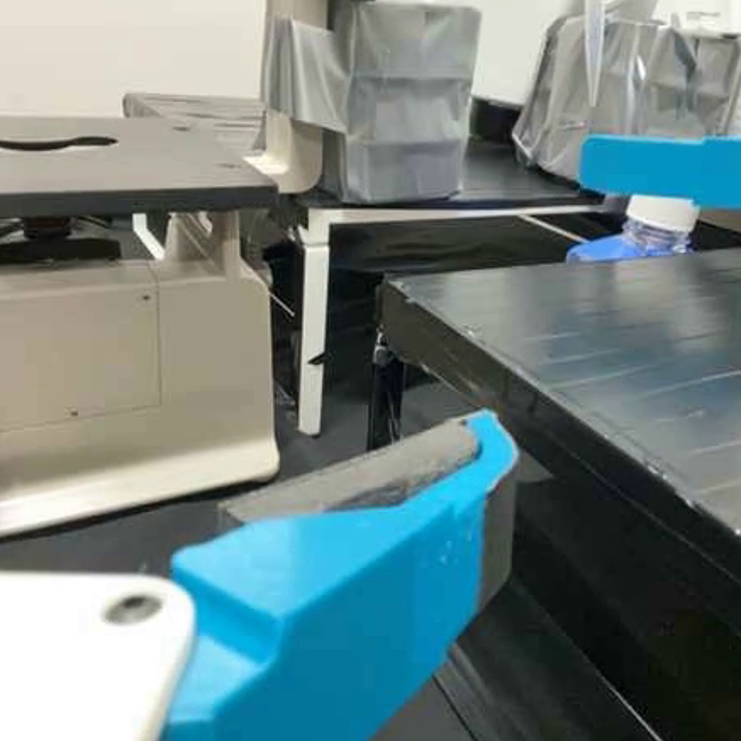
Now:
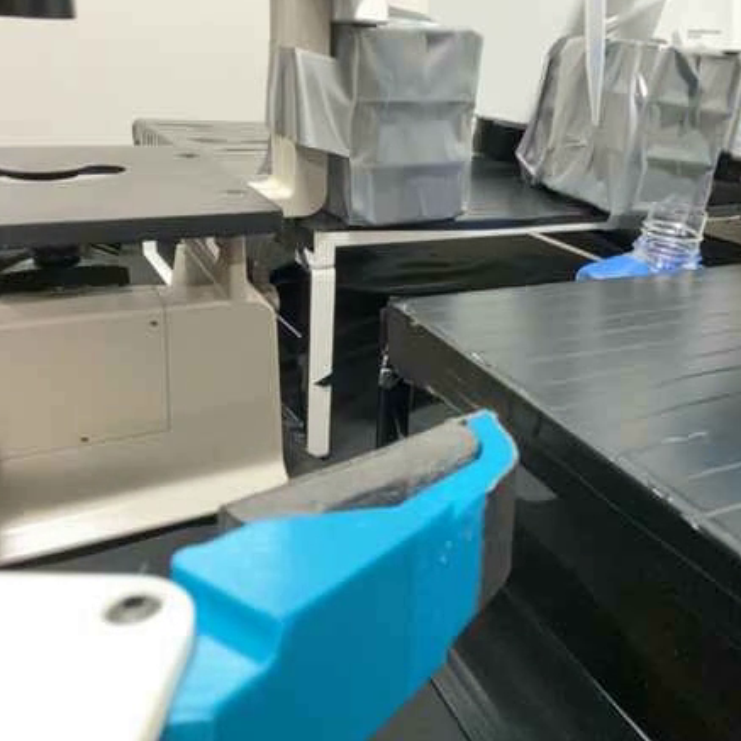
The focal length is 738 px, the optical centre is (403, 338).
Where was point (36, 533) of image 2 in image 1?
[26, 506]
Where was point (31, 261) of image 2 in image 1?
[20, 233]
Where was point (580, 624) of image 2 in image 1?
[570, 601]
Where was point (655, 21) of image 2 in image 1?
[654, 2]
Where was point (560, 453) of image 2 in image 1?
[554, 430]
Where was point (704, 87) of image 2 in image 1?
[702, 70]
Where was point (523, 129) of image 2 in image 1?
[519, 110]
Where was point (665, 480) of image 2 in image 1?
[660, 458]
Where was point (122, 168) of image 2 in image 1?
[115, 140]
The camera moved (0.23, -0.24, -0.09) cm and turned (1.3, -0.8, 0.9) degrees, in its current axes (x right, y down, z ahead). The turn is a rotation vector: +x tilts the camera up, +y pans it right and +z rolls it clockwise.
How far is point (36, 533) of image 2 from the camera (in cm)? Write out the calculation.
In image 1: (26, 506)
Lens distortion: small
Without the rotation = (26, 506) rotated by (-1.3, 0.8, -0.9) degrees = (40, 528)
Disparity in y = 528 - 533 = -5 px, too small to triangulate
Estimated depth: about 38.4 cm
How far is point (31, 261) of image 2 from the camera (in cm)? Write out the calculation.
In image 1: (20, 233)
Lens distortion: small
Without the rotation = (20, 233) rotated by (-1.3, 0.8, -0.9) degrees = (33, 257)
Disparity in y = 257 - 261 = -4 px, too small to triangulate
Estimated depth: about 39.8 cm
